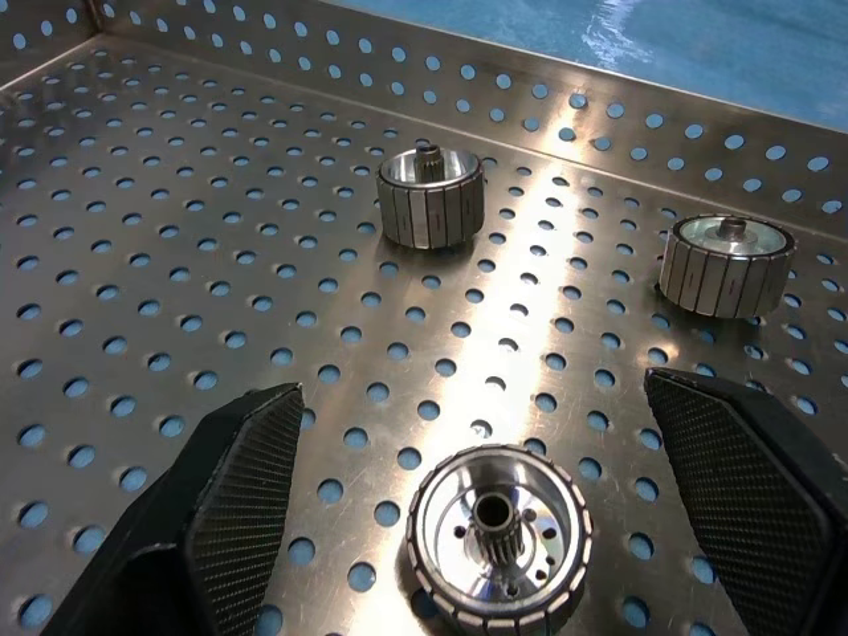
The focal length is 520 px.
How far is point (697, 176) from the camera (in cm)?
21.1
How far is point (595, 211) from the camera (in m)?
0.209
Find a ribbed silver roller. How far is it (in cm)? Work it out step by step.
Location: (725, 264)
Edges: (717, 315), (736, 218)
Size in pixels = sqrt((736 - 717)**2 + (315 - 218)**2) = 99 px
Real size ~ 3.0 cm
Depth = focal length * real size / size in pixels = 520 * 3.0 / 99 = 15.8 cm
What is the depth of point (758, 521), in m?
0.069
